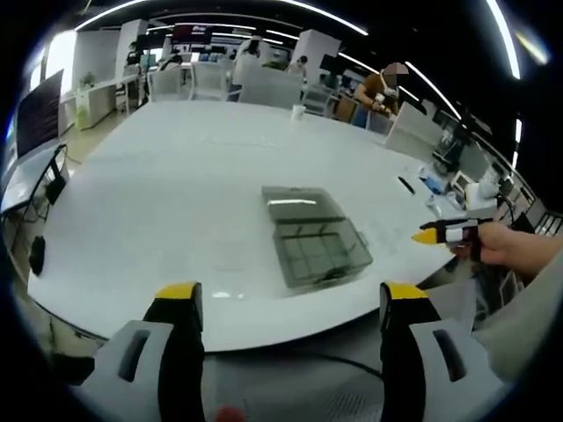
1. Is the fixture at pixel <315, 248> nearer the camera than the spot at pixel <273, 162>, or is it the reverse? Return JSON.
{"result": "fixture at pixel <315, 248>"}
2. Let me know the depth of the spot at pixel <299, 76>. [mm] No need to be exact. Return JSON.
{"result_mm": 1169}
3. i need the depth for the white table at pixel <176, 193>
[mm] No need to be exact. Return JSON.
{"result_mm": 363}
